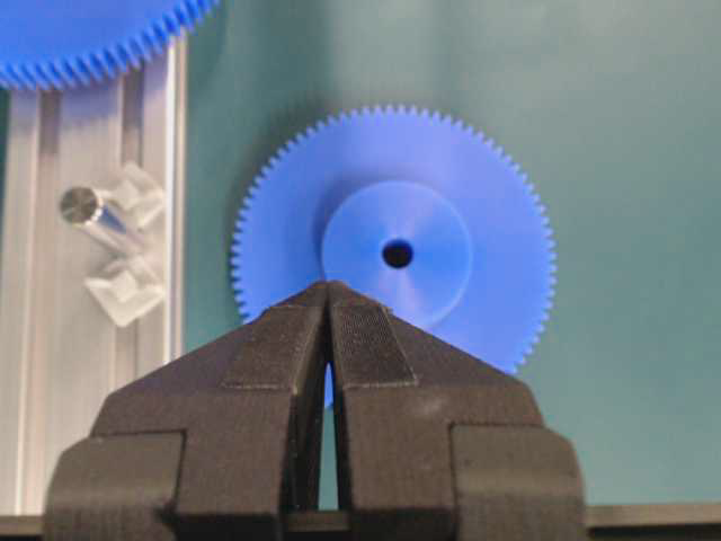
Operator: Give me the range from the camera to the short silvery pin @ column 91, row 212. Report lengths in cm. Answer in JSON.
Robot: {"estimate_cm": 21.2}
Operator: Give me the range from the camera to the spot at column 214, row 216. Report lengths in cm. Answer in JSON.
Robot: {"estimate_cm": 29.4}
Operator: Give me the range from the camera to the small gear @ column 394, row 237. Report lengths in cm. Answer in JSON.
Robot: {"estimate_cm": 27.2}
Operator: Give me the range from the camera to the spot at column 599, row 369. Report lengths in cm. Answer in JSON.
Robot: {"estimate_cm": 28.8}
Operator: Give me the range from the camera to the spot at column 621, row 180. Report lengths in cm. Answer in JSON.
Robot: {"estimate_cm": 30.4}
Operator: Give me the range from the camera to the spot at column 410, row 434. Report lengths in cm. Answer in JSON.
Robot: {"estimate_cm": 8.9}
